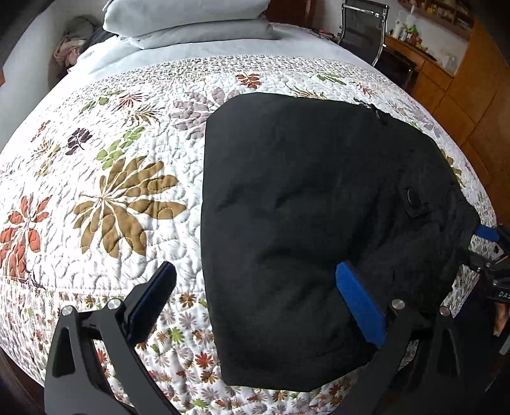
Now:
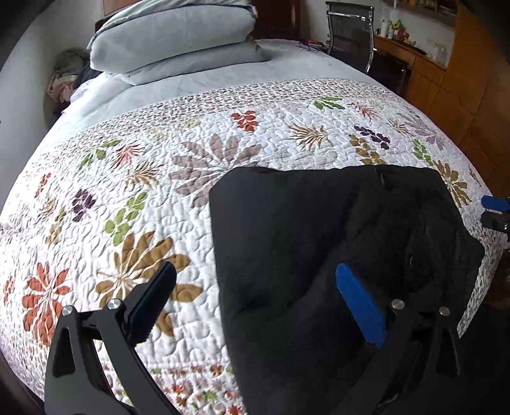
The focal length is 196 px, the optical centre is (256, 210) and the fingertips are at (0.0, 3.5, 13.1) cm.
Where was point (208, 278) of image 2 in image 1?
[194, 198]
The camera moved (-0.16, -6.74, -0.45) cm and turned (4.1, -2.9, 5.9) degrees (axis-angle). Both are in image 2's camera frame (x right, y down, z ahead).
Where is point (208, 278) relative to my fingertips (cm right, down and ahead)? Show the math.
Match in image 1: (194, 198)
Lens distortion: too large to triangulate
Depth ≈ 19.9 cm
Right of the camera ≈ -5.2 cm
Down from the camera ≈ 7.4 cm
From the fingertips = (right, down, depth) − fingertips = (-5.2, 7.4, 19.9) − (0.0, 3.5, 13.1) = (-5.2, 3.9, 6.8) cm
Between the fingers? no
